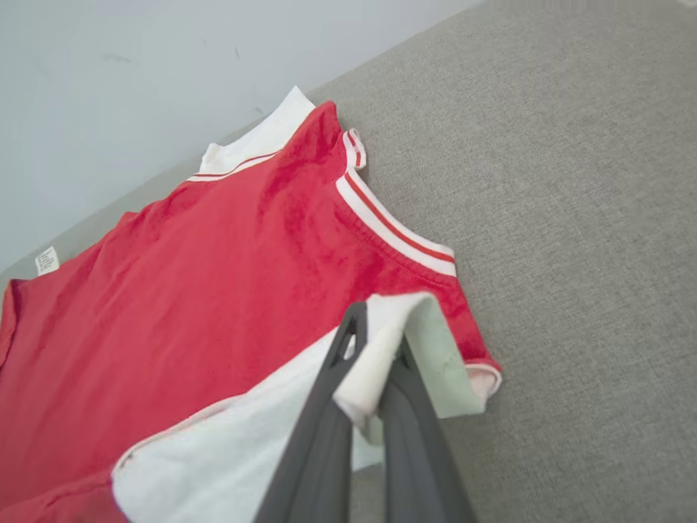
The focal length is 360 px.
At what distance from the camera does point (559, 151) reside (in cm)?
20.6

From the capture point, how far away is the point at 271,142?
33.2 centimetres

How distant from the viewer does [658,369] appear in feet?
0.448

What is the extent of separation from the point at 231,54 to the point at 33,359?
0.483 metres

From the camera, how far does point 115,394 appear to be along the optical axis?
0.824 feet

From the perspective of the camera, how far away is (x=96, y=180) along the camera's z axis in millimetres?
718

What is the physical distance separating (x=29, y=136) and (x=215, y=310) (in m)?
0.642

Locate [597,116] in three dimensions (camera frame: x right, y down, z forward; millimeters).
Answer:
(153, -89, 208)

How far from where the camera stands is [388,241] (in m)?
0.207

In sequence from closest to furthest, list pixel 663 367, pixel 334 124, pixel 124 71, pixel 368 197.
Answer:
pixel 663 367 → pixel 368 197 → pixel 334 124 → pixel 124 71

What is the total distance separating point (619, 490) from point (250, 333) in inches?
7.67

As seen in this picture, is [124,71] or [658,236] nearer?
[658,236]

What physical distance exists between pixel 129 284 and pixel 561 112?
0.343 m

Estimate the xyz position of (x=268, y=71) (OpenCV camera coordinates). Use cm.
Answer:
(-13.1, -31.0, 59.0)

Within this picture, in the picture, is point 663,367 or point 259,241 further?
point 259,241

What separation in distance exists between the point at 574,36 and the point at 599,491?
299 mm

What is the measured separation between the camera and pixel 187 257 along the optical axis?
0.940 feet

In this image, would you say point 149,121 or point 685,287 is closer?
point 685,287

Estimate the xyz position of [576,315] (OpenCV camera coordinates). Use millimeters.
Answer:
(105, 25, 158)

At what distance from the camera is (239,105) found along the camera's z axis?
63.1cm

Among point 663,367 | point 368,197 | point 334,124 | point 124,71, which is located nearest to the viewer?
point 663,367

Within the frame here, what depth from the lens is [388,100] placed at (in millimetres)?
301

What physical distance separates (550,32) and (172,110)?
58.4cm
